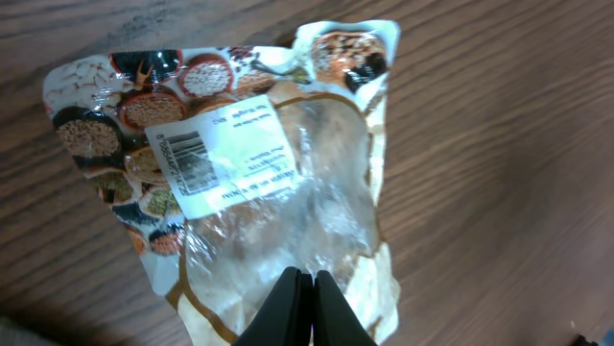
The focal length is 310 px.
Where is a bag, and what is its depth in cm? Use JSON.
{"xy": [224, 137], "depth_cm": 12.0}
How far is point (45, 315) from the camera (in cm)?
13.6
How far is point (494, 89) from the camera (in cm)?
24.1
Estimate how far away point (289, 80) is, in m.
0.135
